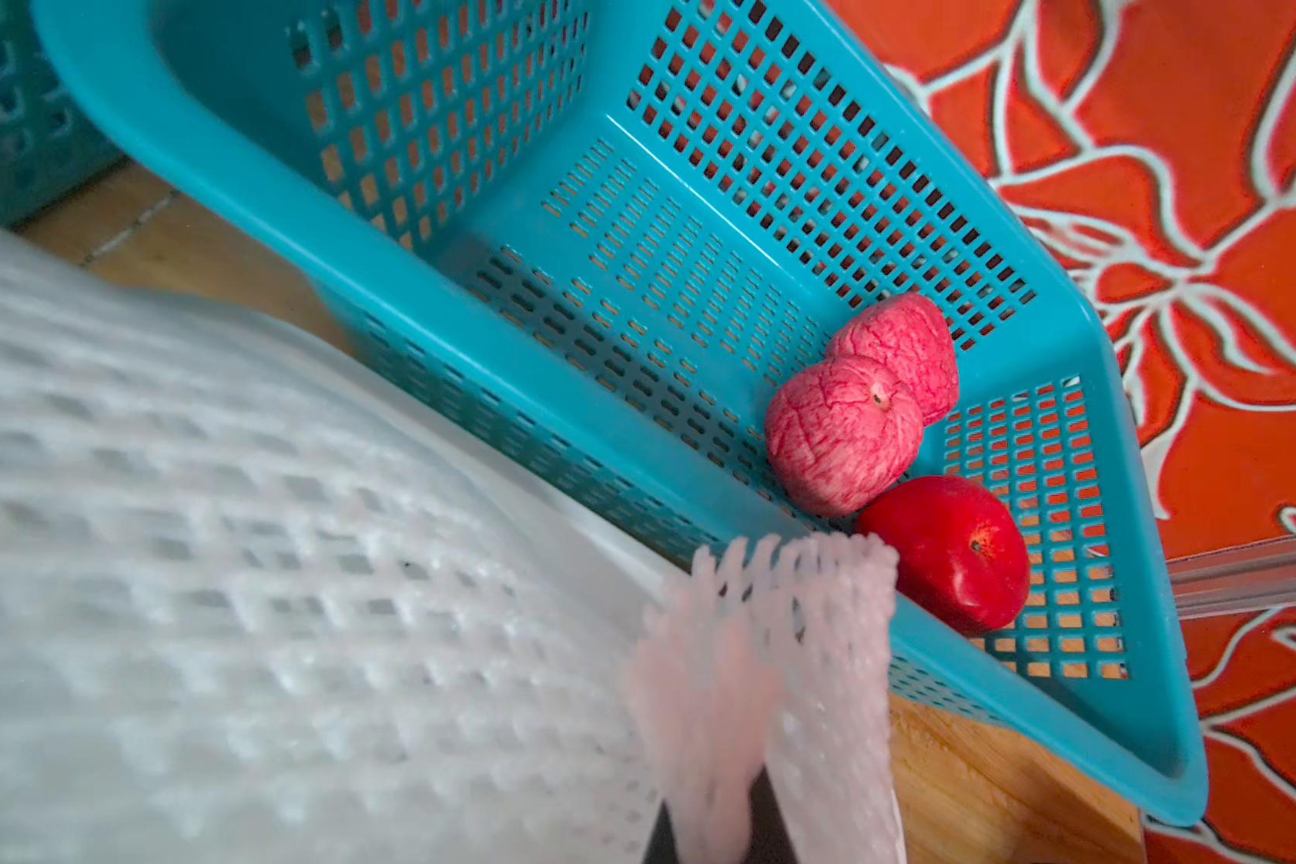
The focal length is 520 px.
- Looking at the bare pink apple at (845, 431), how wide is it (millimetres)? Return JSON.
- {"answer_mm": 70}
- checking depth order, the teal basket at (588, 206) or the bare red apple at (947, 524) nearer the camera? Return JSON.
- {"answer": "bare red apple"}
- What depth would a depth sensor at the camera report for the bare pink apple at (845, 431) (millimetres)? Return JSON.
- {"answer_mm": 219}
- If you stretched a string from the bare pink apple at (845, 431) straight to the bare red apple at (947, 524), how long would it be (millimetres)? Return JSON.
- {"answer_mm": 60}
